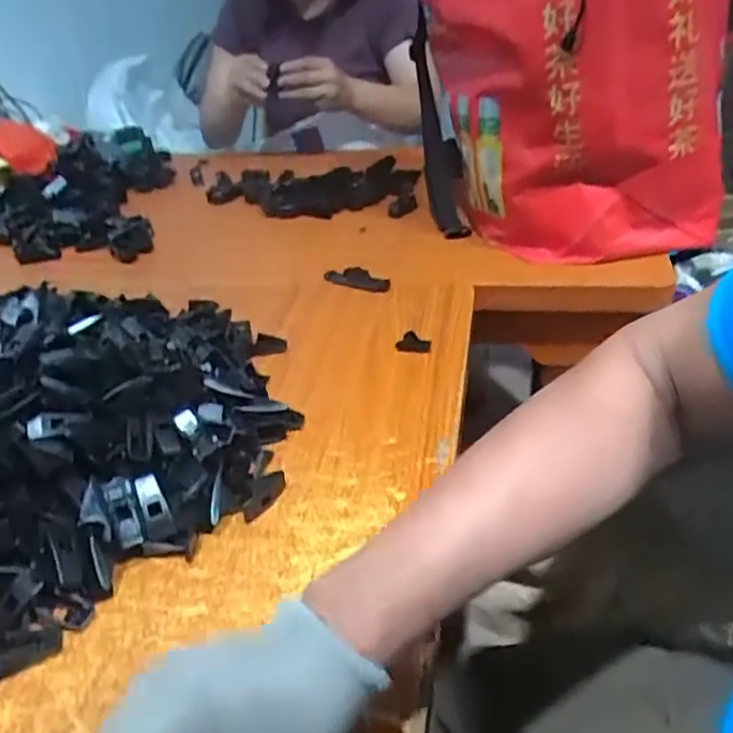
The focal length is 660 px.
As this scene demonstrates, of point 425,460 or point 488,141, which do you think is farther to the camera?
point 488,141

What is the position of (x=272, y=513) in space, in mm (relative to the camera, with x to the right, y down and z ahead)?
(-63, 100, 445)

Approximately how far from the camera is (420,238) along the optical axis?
79.5 centimetres

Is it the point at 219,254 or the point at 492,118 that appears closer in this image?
the point at 492,118

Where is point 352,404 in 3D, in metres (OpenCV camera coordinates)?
(-0.012, 0.031, 0.534)

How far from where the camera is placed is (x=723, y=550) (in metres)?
0.449

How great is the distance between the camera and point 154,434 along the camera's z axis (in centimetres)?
45.4

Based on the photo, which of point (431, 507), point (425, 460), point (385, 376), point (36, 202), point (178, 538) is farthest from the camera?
point (36, 202)

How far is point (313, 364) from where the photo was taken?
0.589 metres

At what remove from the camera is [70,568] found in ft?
1.276

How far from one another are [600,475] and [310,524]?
0.195 metres

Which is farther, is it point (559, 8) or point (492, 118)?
point (492, 118)

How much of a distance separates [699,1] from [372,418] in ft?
1.568

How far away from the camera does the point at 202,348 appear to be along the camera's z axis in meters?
0.564

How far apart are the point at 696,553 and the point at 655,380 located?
0.203m

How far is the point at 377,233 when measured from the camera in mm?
808

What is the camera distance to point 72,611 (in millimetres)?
388

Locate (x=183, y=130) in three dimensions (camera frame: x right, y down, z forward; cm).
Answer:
(-42.9, -55.4, 154.3)

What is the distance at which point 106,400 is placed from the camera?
46.2 centimetres

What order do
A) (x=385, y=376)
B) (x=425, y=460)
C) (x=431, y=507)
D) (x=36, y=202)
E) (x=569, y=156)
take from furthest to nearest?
1. (x=36, y=202)
2. (x=569, y=156)
3. (x=385, y=376)
4. (x=425, y=460)
5. (x=431, y=507)

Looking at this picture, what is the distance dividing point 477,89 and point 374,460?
0.450 m

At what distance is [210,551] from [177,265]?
0.451 meters

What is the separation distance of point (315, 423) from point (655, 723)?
31.1 cm
